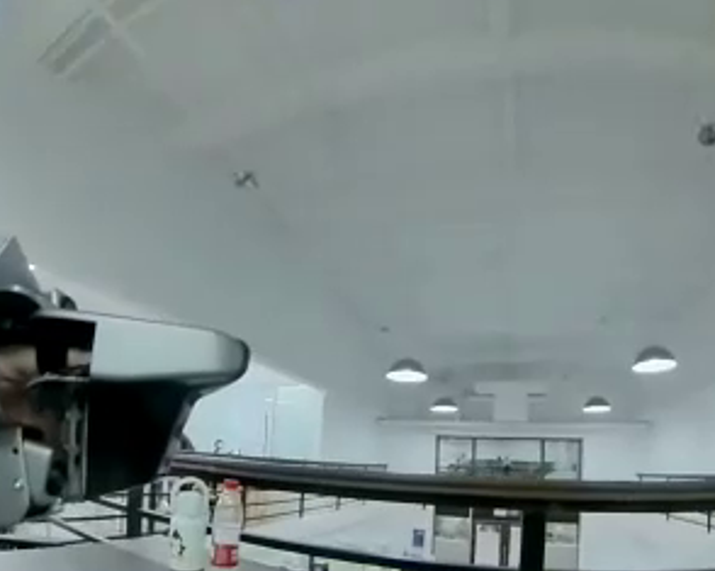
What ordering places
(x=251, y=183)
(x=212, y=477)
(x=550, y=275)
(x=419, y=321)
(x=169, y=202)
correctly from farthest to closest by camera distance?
(x=419, y=321) > (x=550, y=275) > (x=169, y=202) > (x=251, y=183) > (x=212, y=477)

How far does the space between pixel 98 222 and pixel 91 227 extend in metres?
0.07

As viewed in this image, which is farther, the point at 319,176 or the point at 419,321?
the point at 419,321

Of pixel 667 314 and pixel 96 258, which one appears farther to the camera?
pixel 667 314

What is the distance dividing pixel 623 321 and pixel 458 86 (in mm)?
4516

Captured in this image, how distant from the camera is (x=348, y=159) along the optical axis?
3.44 m

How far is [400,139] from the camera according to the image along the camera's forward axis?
126.01 inches

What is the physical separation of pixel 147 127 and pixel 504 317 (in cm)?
505.7

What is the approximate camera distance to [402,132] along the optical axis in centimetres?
313.4

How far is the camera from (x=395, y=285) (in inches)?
206.33

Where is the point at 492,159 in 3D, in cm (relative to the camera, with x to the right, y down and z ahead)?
(115.1, -116.6, 323.8)

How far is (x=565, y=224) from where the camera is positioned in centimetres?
372.4

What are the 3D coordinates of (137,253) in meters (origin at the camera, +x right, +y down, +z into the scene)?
(-2.009, -0.382, 3.300)

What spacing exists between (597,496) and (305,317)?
4.87 metres

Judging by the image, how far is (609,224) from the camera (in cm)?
354.3

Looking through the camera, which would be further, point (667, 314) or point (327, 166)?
point (667, 314)

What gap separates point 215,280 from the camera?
403.3cm

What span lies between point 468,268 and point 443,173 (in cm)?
156.9

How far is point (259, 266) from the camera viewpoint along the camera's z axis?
445.7 cm

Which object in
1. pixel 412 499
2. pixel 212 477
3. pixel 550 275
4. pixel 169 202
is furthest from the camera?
pixel 550 275

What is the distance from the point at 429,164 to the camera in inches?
134.27

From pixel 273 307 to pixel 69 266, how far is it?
245.6 cm

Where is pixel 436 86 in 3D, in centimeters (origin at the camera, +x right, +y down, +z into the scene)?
(53.4, -148.6, 269.3)
